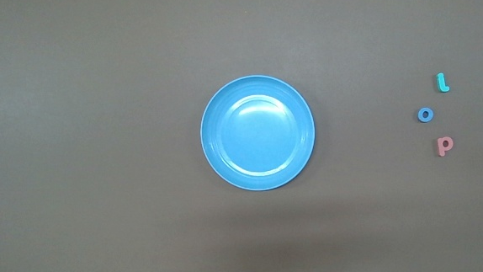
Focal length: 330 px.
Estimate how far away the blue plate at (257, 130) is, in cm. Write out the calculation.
True size ≈ 19.7 cm
Opposite edges: (257, 75), (257, 189)
Apparent size = 189 − 75 = 114 px
Distance = focal length × true size / apparent size = 330 × 19.7 / 114 = 57.0 cm
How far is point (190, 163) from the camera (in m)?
0.597
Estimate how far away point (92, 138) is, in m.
0.603
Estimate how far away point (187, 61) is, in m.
0.575
